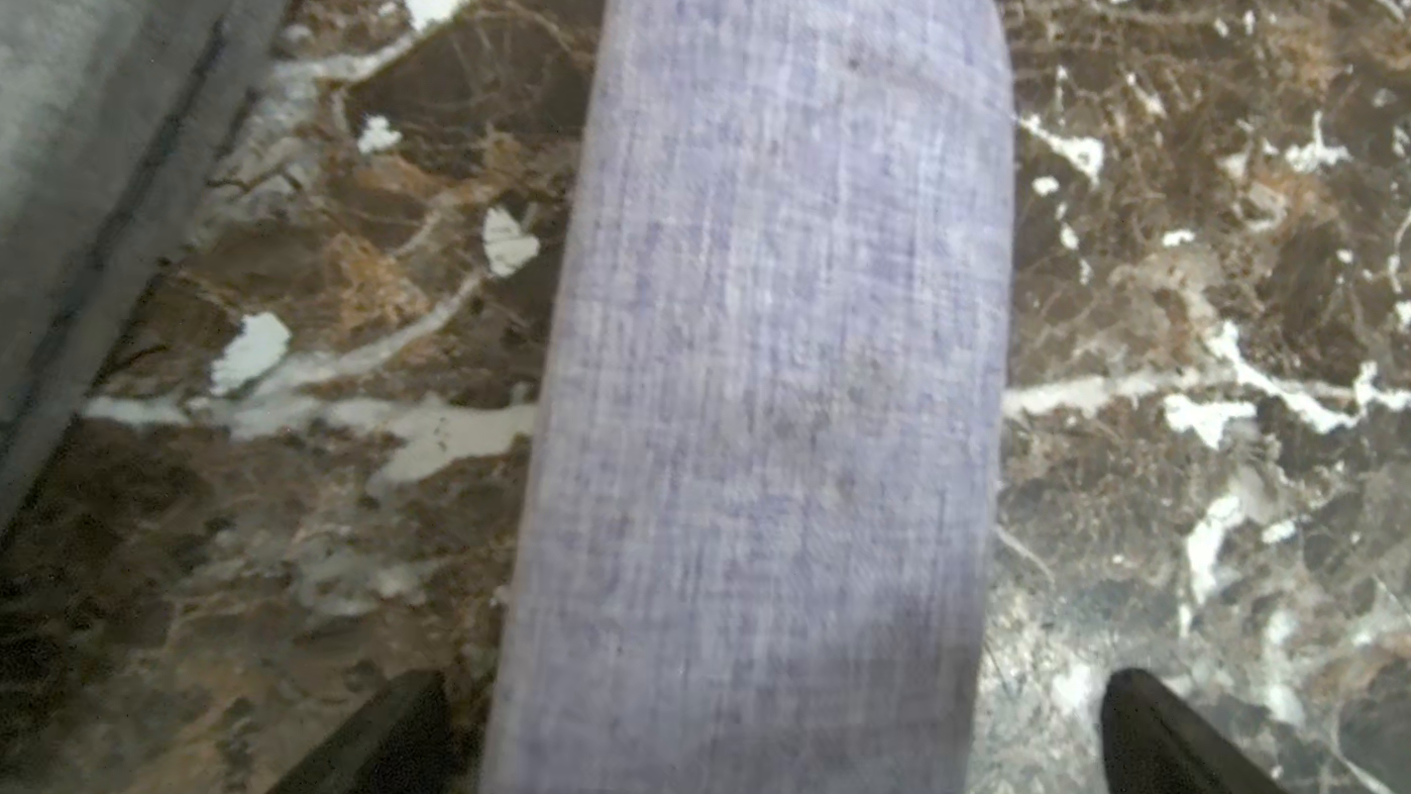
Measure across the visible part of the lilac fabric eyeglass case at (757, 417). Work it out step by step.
Real span ≈ 5.8 cm
Opposite edges: (543, 384), (998, 456)
Apparent span = √((998 − 543)² + (456 − 384)²) = 461 px
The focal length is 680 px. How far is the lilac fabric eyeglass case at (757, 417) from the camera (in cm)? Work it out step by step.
Depth = focal length × real span / apparent span = 680 × 5.8 / 461 = 8.6 cm
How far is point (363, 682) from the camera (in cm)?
9.8
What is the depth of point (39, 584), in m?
0.092
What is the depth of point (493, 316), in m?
0.108
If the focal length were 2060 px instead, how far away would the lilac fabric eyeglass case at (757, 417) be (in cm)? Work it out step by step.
Depth = focal length × real span / apparent span = 2060 × 5.8 / 461 = 25.9 cm
